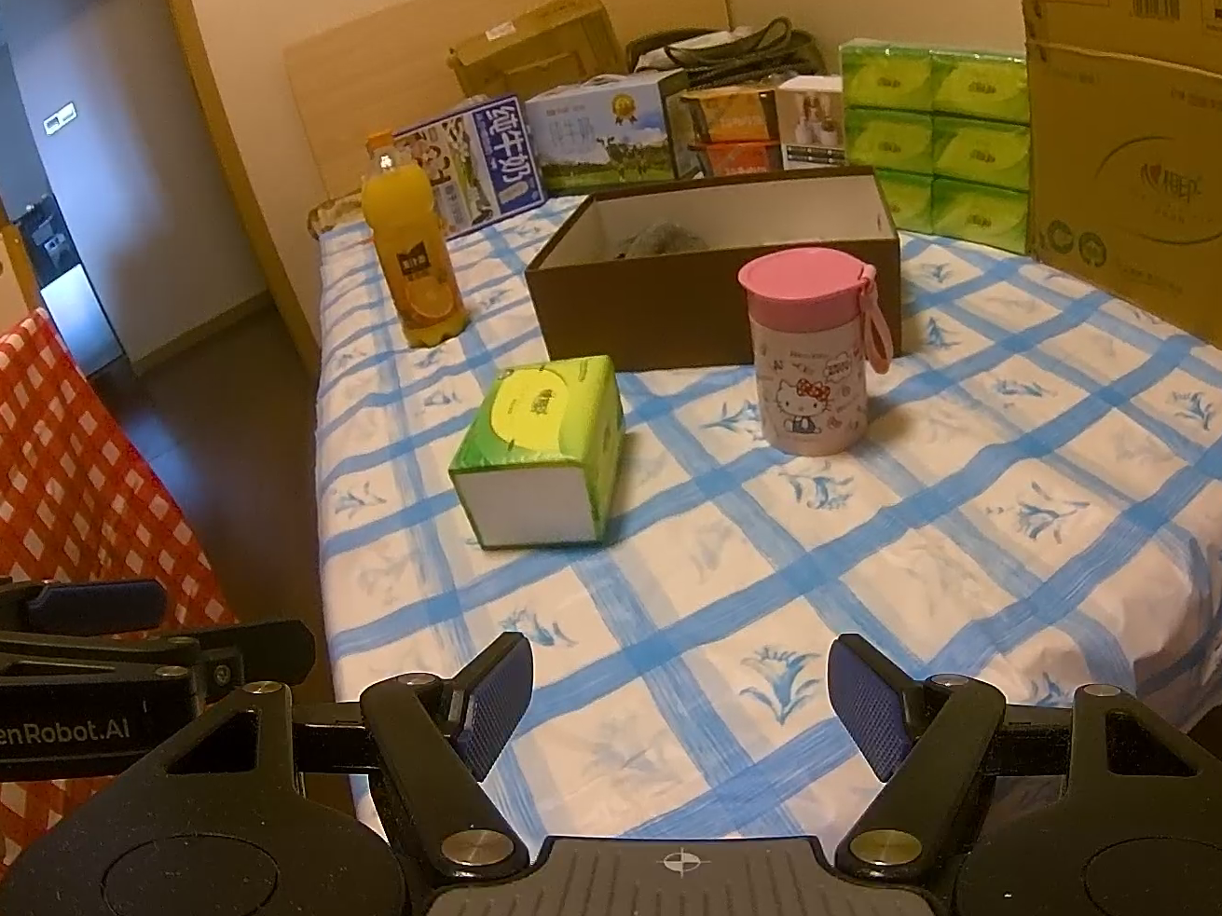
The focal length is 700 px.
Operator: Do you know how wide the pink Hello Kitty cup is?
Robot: ~10.4 centimetres
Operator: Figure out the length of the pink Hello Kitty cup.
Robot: ~16.0 centimetres
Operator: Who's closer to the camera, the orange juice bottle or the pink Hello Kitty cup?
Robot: The pink Hello Kitty cup
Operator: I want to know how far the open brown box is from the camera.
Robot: ~58.3 centimetres
